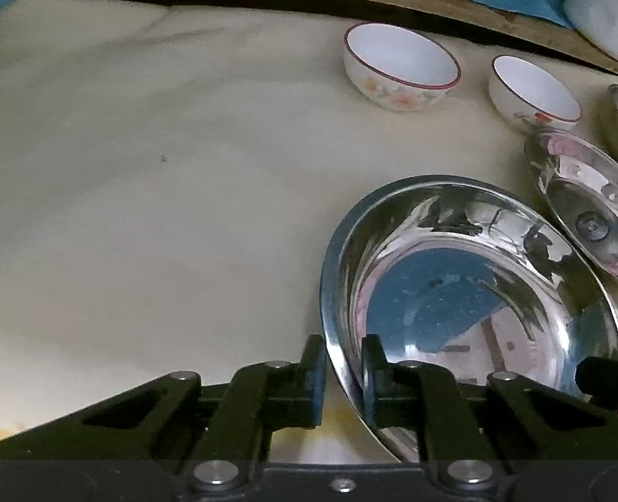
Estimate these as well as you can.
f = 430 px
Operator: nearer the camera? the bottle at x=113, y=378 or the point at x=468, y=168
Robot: not in this picture
Operator: How much distance separates the camera from the cream-covered table at x=106, y=190, in centimetres?
Robot: 21.0
Operator: Check whether the distance from the camera to the point at x=203, y=244 exceeds 30 centimeters.
Robot: no
